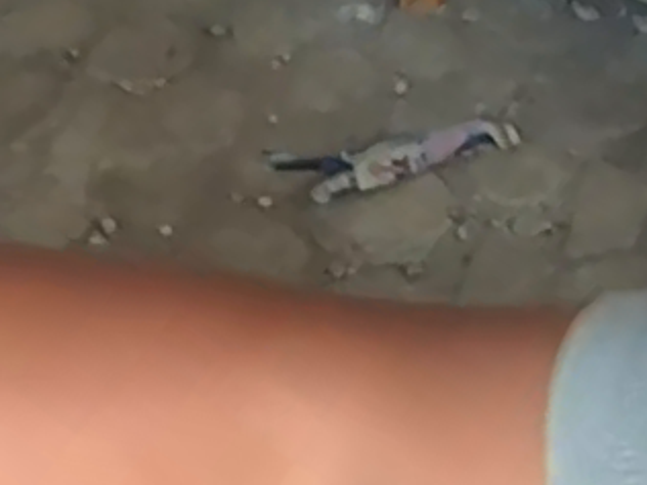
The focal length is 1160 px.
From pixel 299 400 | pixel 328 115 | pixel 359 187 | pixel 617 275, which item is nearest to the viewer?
pixel 299 400

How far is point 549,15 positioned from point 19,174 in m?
0.85

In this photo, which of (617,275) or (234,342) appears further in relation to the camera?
(617,275)

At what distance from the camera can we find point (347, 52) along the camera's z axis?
6.122 ft

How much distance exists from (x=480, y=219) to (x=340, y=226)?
18.5 cm

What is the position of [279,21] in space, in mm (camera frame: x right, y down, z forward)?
(-72, -361, 1893)

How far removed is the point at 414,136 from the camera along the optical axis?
1.68 meters

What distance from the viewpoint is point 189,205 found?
5.419 feet

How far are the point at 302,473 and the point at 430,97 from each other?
4.836 feet

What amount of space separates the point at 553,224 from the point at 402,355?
1207 mm

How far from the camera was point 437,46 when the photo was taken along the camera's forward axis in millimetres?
1861

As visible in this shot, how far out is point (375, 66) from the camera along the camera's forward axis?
183.7 cm

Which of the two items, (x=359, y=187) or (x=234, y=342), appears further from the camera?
(x=359, y=187)

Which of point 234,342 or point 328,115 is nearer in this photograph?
point 234,342

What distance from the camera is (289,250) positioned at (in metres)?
1.52

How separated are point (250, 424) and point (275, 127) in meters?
1.43

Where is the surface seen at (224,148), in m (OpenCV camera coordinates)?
(-0.143, -0.137, 1.707)

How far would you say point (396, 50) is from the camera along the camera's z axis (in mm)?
1858

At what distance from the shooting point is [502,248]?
150.6 cm

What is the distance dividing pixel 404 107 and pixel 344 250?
333mm

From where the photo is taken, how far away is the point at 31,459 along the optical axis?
332 millimetres

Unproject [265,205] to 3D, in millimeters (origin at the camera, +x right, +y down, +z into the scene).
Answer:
(-80, -52, 1631)

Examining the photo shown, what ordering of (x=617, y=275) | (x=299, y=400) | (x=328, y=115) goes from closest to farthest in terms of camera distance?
(x=299, y=400) → (x=617, y=275) → (x=328, y=115)
